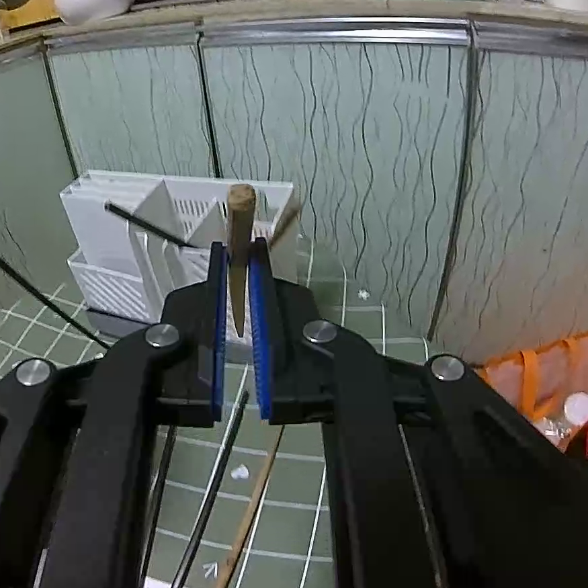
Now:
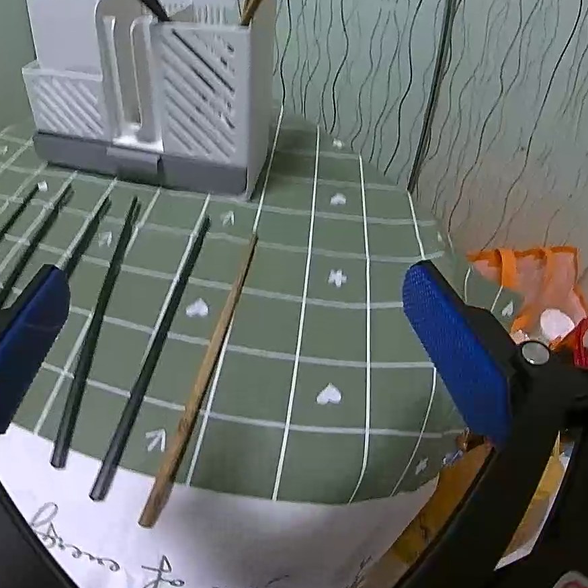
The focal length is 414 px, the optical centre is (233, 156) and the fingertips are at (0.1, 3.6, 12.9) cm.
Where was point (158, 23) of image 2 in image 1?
[186, 249]
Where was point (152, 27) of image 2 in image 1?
[182, 251]
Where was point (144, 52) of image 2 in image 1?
[178, 268]
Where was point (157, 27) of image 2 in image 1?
[186, 252]
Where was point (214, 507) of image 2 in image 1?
out of view
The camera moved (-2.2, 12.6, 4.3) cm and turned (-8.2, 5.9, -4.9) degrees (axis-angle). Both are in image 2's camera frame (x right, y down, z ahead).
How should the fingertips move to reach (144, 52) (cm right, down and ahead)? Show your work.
Same point in image 1: (178, 268)
Lens distortion: small
Corrected for the turn = (178, 268) rotated by (8.2, -5.9, 4.9) degrees = (129, 201)
Disparity in y = 201 − 52 = 149 px
Pixels from centre = 201 − 156 = 45 px
Depth = (focal length × move down − pixels from centre × move ahead) ÷ disparity = (414 × 12.6 − 45 × 4.3) ÷ 149 = (5216.4 − 193.5) ÷ 149 = 5022.9 ÷ 149 = 33.7 cm
Right of the camera ≈ -7.5 cm
Down from the camera ≈ -8.8 cm
Offset = (right, down, depth) − fingertips = (-7.5, -8.8, 33.7) − (0.1, 3.6, 12.9) = (-7.6, -12.4, 20.8) cm
Between the fingers? no
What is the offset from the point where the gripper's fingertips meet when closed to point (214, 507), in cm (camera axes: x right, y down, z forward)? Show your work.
Same point in image 1: out of view, so can't triangulate
Estimated depth ≈ 16.2 cm
Right of the camera ≈ -1.0 cm
Down from the camera ≈ 18.8 cm
Offset = (right, down, depth) − fingertips = (-1.0, 18.8, 16.2) − (0.1, 3.6, 12.9) = (-1.1, 15.2, 3.3) cm
Between the fingers? no
